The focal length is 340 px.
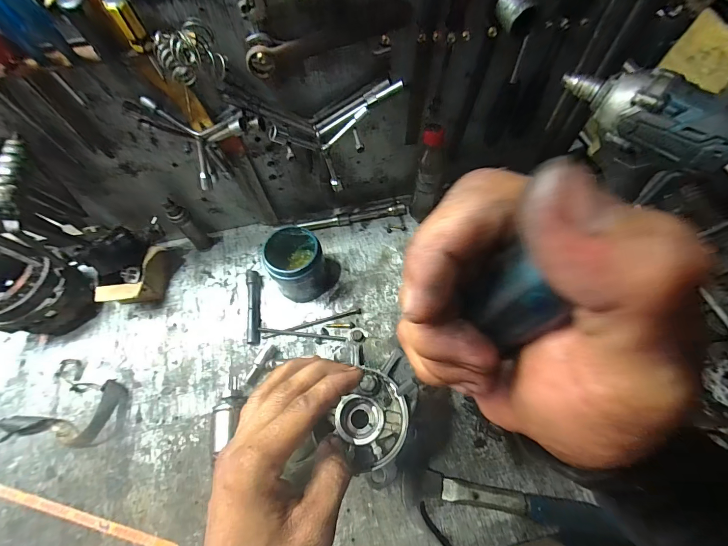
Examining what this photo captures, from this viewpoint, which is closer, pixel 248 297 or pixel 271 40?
pixel 271 40

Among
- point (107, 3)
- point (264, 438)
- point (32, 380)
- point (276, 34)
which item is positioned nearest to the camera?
point (264, 438)

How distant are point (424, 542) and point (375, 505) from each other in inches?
2.94

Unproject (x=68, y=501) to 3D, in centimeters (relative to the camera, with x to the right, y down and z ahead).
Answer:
(-40.9, 31.6, 45.8)

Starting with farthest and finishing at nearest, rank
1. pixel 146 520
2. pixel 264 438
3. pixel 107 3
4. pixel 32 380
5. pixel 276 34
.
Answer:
pixel 32 380, pixel 146 520, pixel 276 34, pixel 107 3, pixel 264 438

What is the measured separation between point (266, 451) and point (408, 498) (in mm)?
313

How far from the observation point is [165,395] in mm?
528

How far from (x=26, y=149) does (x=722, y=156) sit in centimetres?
74.8

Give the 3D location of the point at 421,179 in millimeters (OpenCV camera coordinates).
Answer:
(97, -155, 572)

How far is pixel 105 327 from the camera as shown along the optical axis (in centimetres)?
58.9

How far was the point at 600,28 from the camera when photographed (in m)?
0.46

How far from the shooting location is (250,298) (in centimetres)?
58.8

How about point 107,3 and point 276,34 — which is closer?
point 107,3

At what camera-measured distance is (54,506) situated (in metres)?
0.46

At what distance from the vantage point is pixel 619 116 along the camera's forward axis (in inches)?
13.08

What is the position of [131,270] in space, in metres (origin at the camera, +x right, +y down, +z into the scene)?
(-0.383, -0.003, 0.559)

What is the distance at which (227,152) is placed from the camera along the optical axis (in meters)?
0.52

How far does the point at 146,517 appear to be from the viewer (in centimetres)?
44.5

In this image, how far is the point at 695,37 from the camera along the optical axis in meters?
1.03

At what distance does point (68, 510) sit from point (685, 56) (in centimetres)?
183.7

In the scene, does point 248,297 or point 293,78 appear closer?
point 293,78

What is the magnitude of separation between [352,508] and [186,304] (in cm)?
43.0

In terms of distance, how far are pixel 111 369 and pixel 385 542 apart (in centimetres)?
49.7
